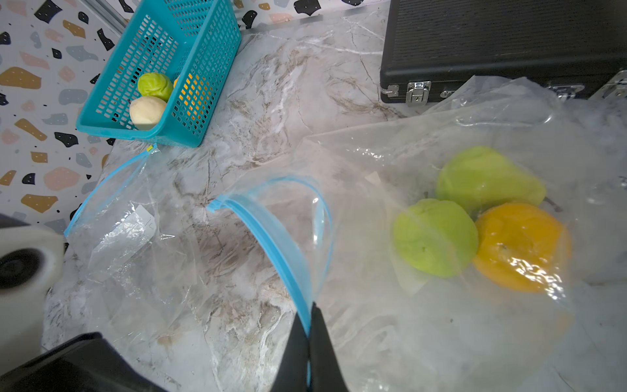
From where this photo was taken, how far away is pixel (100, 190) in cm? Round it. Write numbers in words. fifty-two centimetres
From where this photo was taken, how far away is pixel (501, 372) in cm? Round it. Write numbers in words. twenty-two centimetres
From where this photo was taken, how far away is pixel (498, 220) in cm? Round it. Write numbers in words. twenty-one centimetres
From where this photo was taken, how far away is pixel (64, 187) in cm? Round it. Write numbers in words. fifty-five centimetres
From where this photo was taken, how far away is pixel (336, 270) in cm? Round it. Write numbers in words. thirty centimetres
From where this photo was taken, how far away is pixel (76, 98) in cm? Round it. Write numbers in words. fifty-five centimetres
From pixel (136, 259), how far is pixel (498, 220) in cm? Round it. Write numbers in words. fifty-six centimetres
